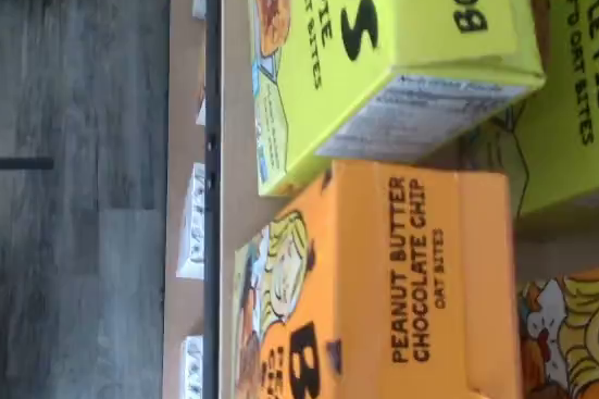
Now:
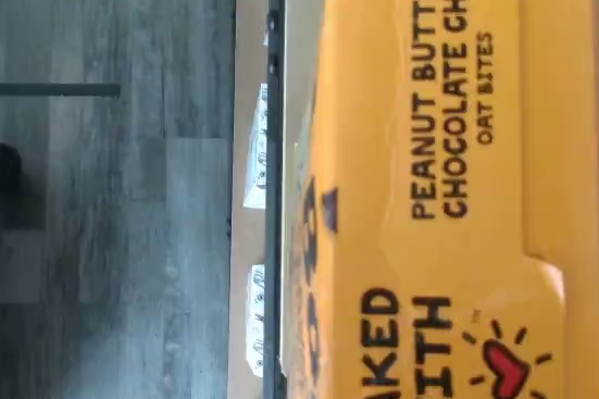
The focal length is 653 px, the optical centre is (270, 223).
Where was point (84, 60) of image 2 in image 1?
[17, 135]
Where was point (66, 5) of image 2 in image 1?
[1, 82]
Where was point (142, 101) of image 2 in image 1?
[76, 174]
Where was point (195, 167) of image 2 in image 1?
[128, 238]
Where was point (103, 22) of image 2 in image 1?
[38, 98]
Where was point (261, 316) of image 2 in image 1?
[195, 388]
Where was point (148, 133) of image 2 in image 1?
[81, 205]
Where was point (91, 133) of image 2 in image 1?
[24, 205]
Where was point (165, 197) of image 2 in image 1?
[98, 268]
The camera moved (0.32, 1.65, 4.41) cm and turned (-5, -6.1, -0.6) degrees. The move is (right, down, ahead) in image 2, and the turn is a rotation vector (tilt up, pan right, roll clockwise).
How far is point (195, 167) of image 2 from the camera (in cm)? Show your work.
Same point in image 1: (128, 238)
Lens distortion: small
Corrected for the turn = (128, 238) rotated by (5, 6.1, 0.6) degrees = (199, 180)
Disparity in y = 180 - 167 = 13 px
Pixels from centre = 180 - 223 = -43 px
Depth = (focal length × move down - pixels from centre × move ahead) / disparity = (653 × 1.65 - (-43) × 4.41) / 13 = (1077.45 - (-189.63)) / 13 = 1267.08 / 13 = 97.5 cm
